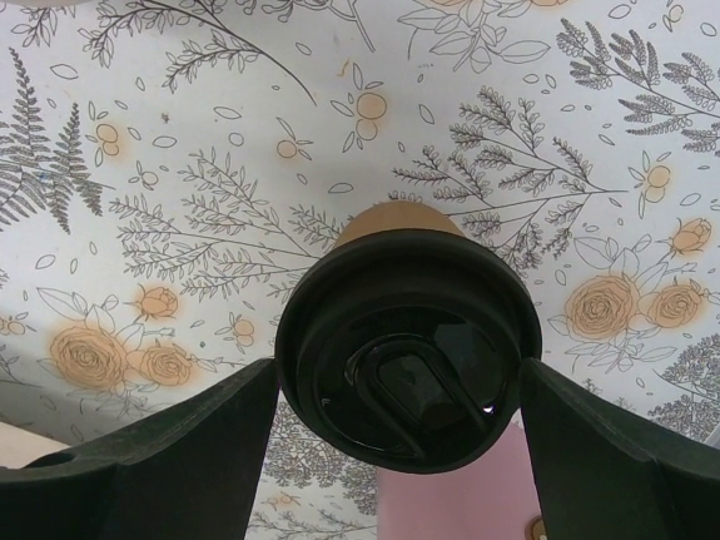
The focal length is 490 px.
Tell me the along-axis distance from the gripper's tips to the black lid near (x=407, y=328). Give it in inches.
0.3in
